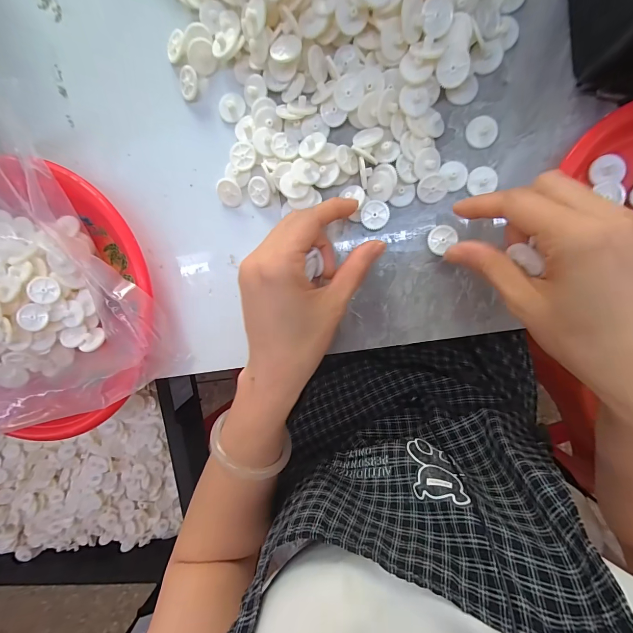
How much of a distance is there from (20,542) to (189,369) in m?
0.504

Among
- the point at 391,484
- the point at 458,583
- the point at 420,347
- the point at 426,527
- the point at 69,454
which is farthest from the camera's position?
the point at 69,454

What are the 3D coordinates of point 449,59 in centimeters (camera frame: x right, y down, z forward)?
(8.9, -17.1, 21.4)

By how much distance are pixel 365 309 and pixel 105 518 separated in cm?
51.2

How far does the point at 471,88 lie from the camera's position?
0.758ft

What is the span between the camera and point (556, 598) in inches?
6.59

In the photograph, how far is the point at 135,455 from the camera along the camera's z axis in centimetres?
45.7

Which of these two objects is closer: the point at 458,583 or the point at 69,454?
the point at 458,583

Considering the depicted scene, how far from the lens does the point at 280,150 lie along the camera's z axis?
0.807 ft

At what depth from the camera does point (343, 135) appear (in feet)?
0.822

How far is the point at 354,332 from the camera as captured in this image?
26.8cm

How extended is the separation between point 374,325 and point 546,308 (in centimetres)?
11.9

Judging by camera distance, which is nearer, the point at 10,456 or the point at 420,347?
the point at 420,347

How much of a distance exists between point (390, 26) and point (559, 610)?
0.349m

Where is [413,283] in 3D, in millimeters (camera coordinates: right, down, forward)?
(77, -26, 256)

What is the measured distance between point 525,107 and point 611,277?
15.5cm

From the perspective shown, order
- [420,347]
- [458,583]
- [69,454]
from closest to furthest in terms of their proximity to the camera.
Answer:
[458,583] < [420,347] < [69,454]

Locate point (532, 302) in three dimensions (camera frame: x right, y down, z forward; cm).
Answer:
(12.1, -0.8, 18.0)

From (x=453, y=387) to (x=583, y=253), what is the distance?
0.214m

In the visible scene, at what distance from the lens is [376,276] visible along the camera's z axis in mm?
259

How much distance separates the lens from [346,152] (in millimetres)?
241

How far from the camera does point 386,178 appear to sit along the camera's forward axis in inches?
9.38

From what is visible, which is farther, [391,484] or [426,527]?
[391,484]
